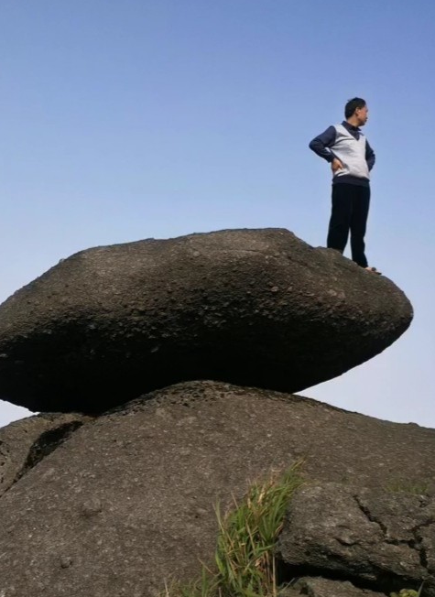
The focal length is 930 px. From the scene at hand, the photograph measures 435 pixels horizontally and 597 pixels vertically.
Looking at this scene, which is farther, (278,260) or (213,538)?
(278,260)

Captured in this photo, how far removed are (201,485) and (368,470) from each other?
113cm

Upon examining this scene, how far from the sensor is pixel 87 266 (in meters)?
7.08

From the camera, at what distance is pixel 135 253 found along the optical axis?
7.16 meters

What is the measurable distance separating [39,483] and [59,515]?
0.46m

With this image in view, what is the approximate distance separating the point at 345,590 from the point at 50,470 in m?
2.61

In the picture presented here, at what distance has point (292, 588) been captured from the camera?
16.3ft

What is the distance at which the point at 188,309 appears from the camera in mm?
6871

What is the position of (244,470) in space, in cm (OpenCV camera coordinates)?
(19, 116, 630)

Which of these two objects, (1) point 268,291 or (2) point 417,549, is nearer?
(2) point 417,549

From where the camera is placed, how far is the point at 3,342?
723 centimetres

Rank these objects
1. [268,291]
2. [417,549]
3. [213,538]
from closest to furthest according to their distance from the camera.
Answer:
[417,549]
[213,538]
[268,291]

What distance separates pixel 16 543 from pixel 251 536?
1755 mm

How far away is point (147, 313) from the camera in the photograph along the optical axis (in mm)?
6876

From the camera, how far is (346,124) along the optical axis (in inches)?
343

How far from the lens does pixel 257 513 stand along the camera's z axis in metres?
5.43

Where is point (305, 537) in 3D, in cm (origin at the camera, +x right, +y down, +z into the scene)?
(47, 128, 500)

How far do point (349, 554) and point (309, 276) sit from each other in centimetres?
259

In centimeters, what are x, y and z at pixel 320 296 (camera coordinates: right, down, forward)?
(78, -2, 700)

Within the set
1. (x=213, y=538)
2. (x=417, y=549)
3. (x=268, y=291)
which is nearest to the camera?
(x=417, y=549)

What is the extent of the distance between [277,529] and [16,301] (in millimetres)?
3071

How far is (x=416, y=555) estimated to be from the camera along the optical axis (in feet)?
16.1

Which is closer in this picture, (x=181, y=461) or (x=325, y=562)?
(x=325, y=562)
